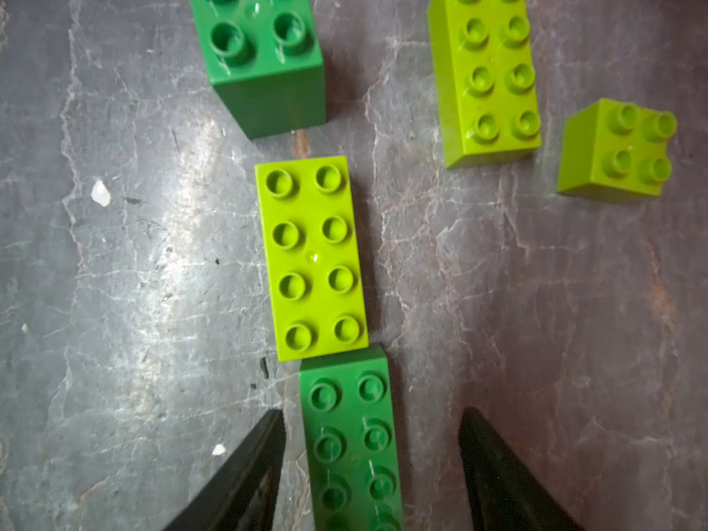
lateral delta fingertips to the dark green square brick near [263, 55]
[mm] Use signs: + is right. -30
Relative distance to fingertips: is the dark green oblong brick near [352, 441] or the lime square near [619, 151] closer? dark green oblong brick
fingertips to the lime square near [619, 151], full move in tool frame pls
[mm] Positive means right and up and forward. +94, +72, +56
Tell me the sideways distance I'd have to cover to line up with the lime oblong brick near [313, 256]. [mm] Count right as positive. -20
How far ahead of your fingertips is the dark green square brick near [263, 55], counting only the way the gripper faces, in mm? 34
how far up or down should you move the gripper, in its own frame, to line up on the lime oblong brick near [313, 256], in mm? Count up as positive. +42
